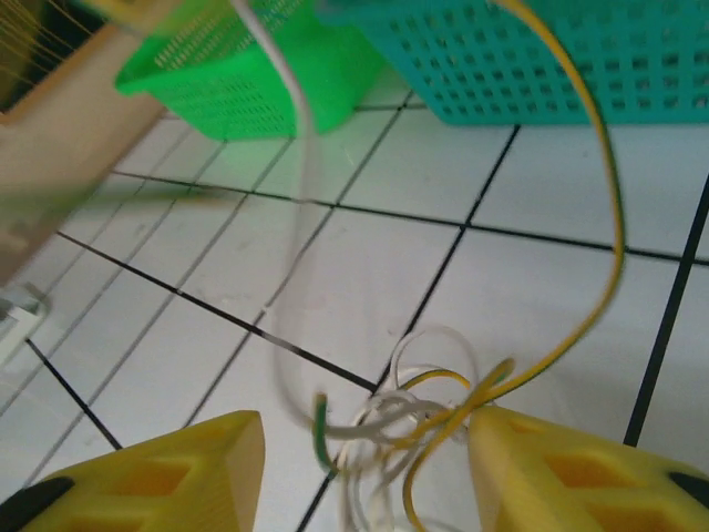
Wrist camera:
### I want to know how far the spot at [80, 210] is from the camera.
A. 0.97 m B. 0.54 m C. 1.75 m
B

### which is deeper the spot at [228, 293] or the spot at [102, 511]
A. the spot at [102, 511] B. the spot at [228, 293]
B

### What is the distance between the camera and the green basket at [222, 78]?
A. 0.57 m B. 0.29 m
B

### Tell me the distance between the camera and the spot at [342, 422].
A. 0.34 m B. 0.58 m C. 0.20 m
C

